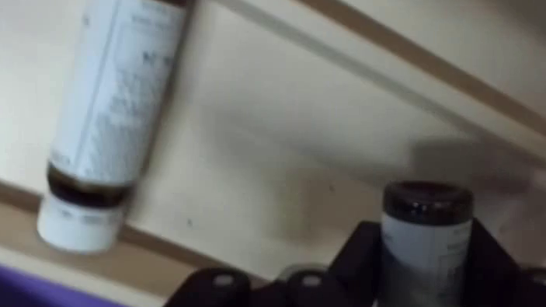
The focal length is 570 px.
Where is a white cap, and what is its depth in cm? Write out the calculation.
Location: (78, 228)
Edge pixels: (75, 251), (83, 206)
Apparent span = √((83 − 75)² + (251 − 206)²) = 46 px
Actual span ≈ 1.3 cm
Depth = focal length × actual span / apparent span = 570 × 1.3 / 46 = 16.1 cm
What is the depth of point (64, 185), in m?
0.15
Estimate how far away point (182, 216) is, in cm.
18.1
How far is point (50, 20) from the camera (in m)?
0.15
